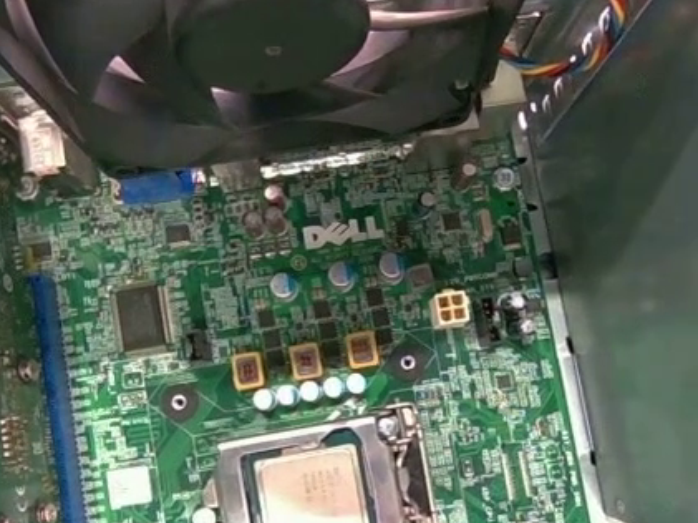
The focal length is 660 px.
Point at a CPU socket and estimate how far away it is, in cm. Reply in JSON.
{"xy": [329, 497], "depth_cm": 20.4}
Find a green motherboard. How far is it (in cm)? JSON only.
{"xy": [310, 417], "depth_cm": 21.3}
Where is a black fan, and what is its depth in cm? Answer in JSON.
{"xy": [232, 32], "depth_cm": 11.7}
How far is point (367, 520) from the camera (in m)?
0.20
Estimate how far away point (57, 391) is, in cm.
20.2
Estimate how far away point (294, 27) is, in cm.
11.8
